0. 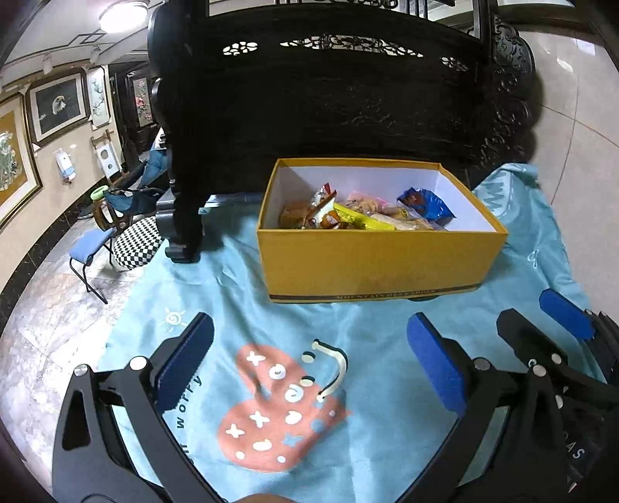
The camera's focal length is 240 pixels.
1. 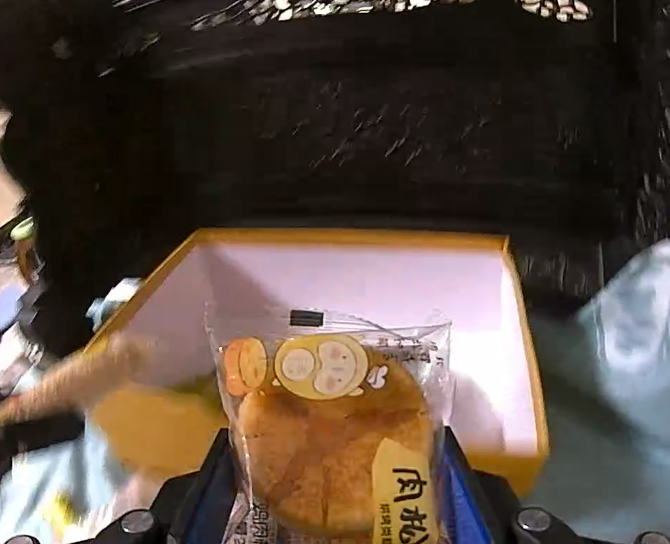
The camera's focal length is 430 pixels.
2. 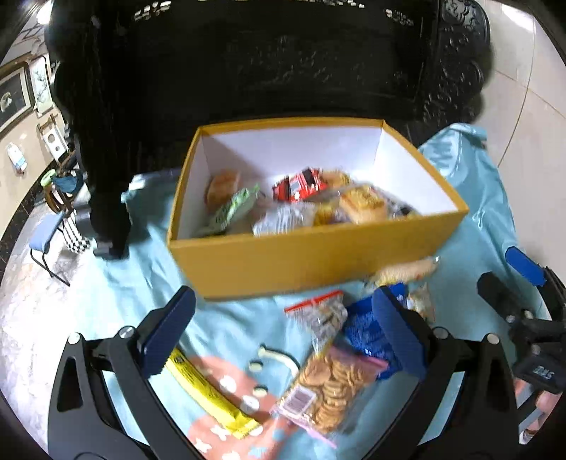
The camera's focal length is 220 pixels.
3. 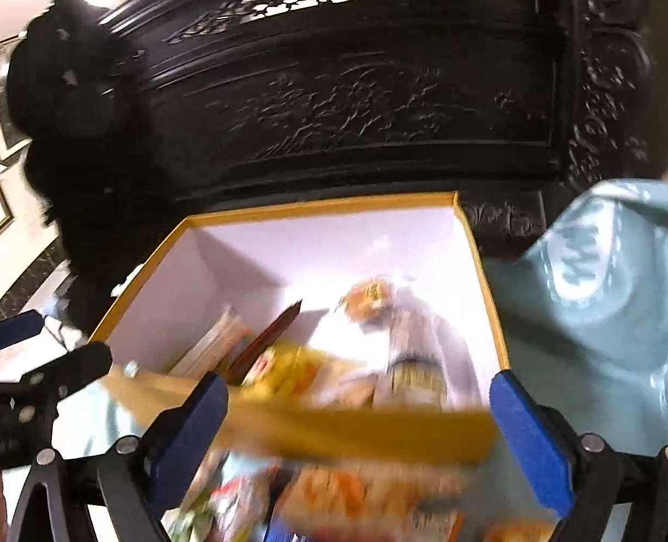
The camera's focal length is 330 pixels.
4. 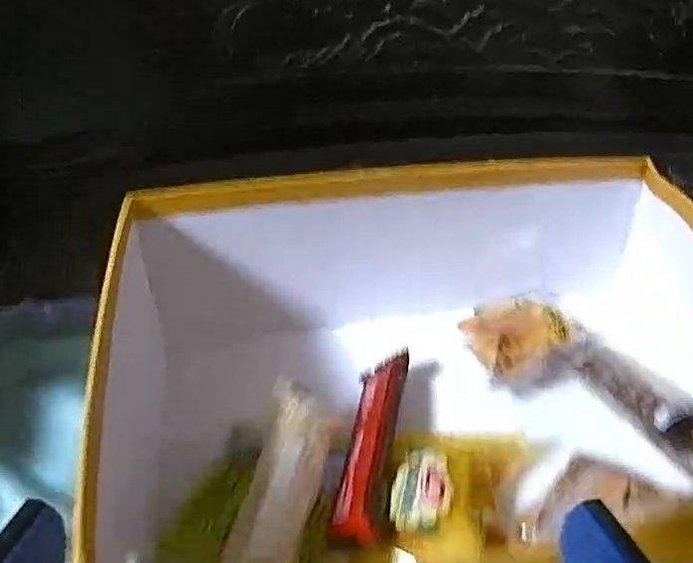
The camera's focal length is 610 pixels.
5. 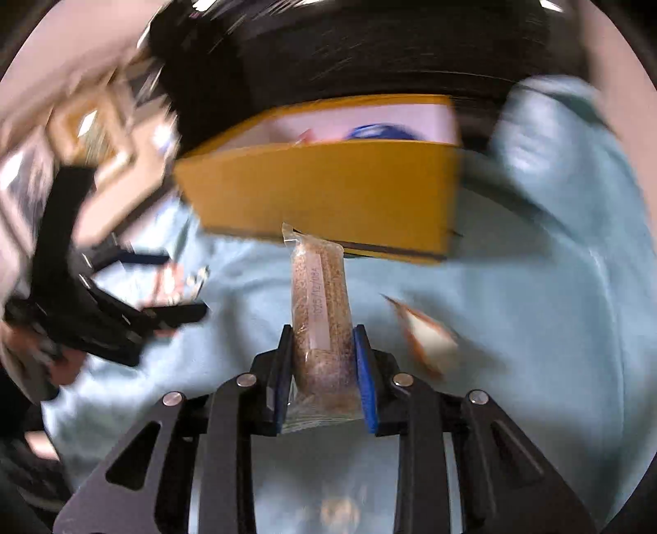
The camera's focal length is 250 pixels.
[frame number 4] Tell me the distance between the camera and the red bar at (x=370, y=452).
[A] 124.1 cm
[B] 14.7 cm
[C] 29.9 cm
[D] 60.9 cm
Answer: C
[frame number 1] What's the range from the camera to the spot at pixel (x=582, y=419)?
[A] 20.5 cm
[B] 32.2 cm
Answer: B
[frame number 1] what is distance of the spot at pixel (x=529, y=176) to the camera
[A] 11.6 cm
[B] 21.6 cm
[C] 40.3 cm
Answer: C
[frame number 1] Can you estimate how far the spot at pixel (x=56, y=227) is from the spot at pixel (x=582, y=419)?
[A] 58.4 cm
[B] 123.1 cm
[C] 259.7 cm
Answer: A
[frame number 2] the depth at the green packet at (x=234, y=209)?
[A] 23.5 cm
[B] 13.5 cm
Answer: A
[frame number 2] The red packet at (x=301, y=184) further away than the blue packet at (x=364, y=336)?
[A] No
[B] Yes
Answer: B
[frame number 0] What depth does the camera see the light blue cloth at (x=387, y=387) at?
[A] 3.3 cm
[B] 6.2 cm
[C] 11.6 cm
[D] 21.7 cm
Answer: D
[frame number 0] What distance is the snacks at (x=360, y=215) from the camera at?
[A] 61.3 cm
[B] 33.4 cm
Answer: B
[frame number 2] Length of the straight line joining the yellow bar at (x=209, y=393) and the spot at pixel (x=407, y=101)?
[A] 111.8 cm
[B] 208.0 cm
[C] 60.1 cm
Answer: C
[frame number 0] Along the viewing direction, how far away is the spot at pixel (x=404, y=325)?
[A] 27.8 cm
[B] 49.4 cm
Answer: A
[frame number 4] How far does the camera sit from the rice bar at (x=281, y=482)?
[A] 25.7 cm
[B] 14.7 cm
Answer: A
